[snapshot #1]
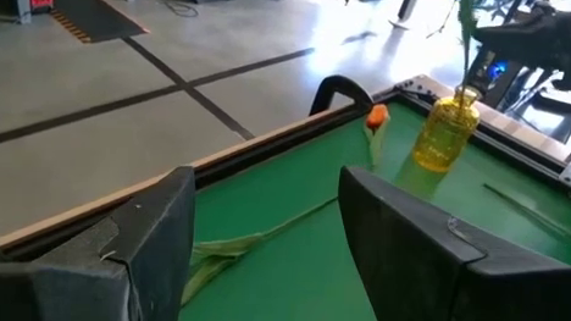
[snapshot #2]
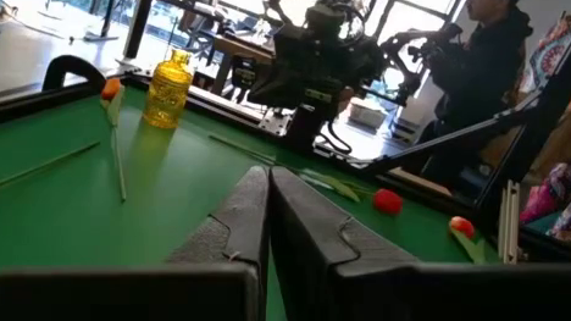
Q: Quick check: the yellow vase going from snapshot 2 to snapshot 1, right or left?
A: right
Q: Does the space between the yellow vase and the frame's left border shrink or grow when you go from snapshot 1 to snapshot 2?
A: shrink
